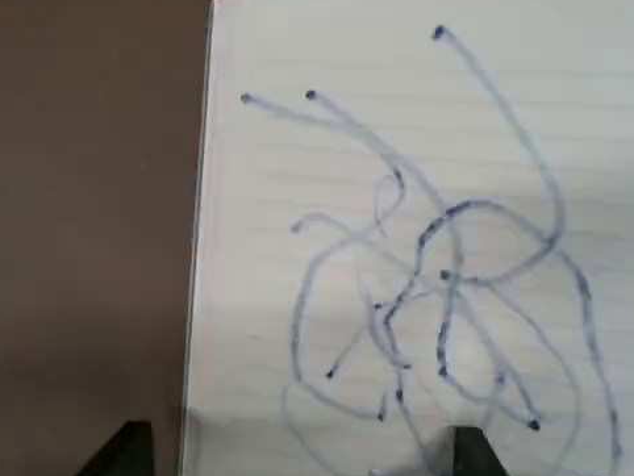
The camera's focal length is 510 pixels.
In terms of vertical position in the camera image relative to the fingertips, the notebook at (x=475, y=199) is further up.
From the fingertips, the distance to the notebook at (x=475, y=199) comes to 0.09 metres.
